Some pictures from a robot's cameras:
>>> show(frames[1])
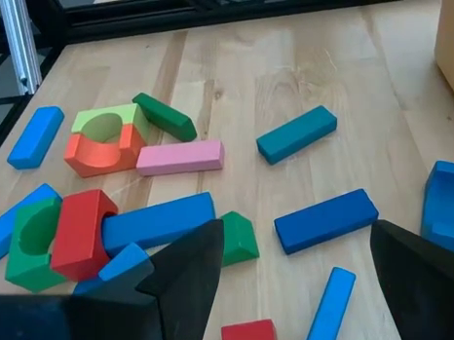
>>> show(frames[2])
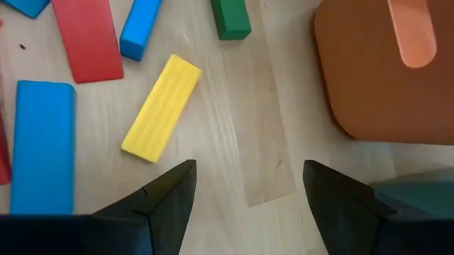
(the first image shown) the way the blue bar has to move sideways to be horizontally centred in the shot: left.
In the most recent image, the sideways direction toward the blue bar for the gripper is left.
